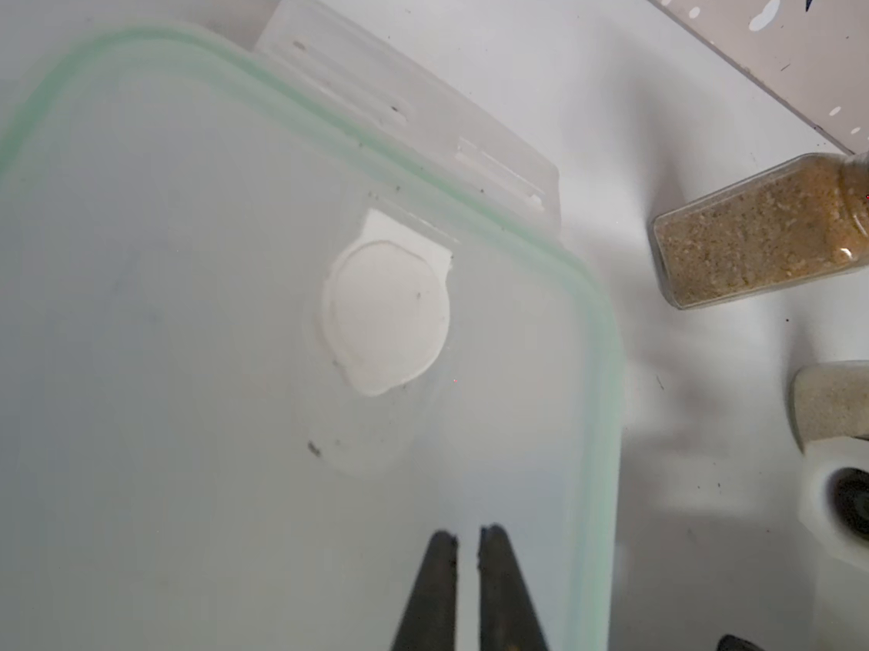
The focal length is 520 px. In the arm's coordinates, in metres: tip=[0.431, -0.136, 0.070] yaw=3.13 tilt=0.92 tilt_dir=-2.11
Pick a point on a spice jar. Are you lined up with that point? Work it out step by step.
Spice jar: pixel (780, 232)
Going straight down, the gripper lands at: (319, 502)
Error right in the image ≈ 0.182 m
Error up in the image ≈ 0.098 m
Image right, in the arm's axes = (cos(yaw), sin(yaw)) = (cos(3.13), sin(3.13)) = (-1.000, 0.012)
Image up, in the arm's axes = (-sin(yaw), cos(yaw)) = (-0.012, -1.000)
Move = error right * image right + error up * image up = 0.182 * (-1.000, 0.012) + 0.098 * (-0.012, -1.000) = (-0.183, -0.096) m
Target = tip + move = (0.431, -0.136) + (-0.183, -0.096) = (0.248, -0.232) m
Length of the move = sqrt((-0.183)^2 + (-0.096)^2) = 0.207 m
Lined up (within 0.02 m)? 0.207 >= 0.02, so no
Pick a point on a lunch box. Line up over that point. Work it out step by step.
Lunch box: pixel (125, 368)
Going straight down, the gripper lands at: (319, 502)
Error right in the image ≈ -0.055 m
Error up in the image ≈ 0.035 m
Image right, in the arm's axes = (cos(yaw), sin(yaw)) = (cos(3.13), sin(3.13)) = (-1.000, 0.012)
Image up, in the arm's axes = (-sin(yaw), cos(yaw)) = (-0.012, -1.000)
Move = error right * image right + error up * image up = -0.055 * (-1.000, 0.012) + 0.035 * (-0.012, -1.000) = (0.055, -0.036) m
Target = tip + move = (0.431, -0.136) + (0.055, -0.036) = (0.486, -0.172) m
Length of the move = sqrt(0.055^2 + (-0.036)^2) = 0.066 m
Lined up to begin with (within 0.02 m)? 0.066 >= 0.02, so no
